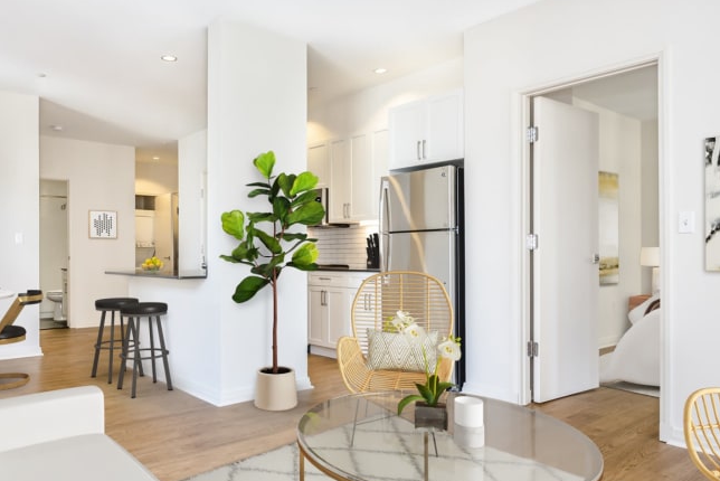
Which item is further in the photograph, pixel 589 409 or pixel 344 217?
pixel 344 217

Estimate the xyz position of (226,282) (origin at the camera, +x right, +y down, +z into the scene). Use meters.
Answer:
(-0.96, 0.30, 3.66)

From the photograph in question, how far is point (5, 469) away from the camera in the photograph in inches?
50.8

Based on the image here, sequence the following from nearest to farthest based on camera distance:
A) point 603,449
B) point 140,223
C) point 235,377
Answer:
point 603,449 < point 235,377 < point 140,223

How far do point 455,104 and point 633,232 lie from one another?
336cm

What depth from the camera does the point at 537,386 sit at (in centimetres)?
381

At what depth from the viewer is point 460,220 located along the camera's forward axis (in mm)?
4118

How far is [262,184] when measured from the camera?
3.69 metres

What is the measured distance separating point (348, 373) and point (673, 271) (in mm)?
1863

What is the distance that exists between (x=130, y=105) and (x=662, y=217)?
17.1 ft

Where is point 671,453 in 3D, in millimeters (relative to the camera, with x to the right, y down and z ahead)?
(1584, 1107, 2953)

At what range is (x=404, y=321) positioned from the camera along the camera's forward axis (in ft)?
7.15

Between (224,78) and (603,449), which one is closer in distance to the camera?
(603,449)

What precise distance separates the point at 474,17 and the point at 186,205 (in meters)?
5.37

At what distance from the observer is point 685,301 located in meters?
3.11

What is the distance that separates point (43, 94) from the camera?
5.25 meters

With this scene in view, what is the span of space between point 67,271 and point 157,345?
370 centimetres

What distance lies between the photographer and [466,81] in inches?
162

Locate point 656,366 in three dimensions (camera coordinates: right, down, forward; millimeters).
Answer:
(2207, 959, 4321)

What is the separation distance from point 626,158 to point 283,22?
4.42 metres

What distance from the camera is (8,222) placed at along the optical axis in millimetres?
5063

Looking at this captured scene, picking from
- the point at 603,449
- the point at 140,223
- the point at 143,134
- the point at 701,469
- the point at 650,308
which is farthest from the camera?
the point at 140,223
